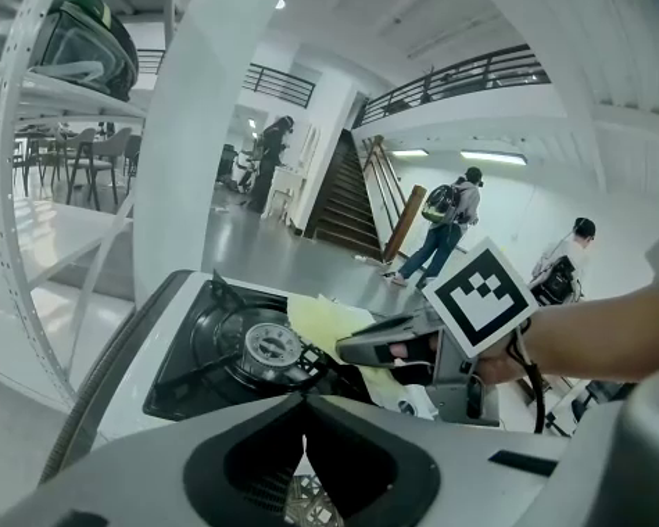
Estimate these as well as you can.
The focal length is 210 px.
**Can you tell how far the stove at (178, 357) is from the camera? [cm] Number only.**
15.1

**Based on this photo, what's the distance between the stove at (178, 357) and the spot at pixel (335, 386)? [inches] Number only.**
6.5

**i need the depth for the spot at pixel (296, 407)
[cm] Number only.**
8.4

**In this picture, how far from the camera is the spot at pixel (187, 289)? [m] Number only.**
0.249

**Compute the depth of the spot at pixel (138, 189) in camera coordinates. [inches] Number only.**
19.6

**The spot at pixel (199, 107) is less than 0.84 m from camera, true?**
Yes.

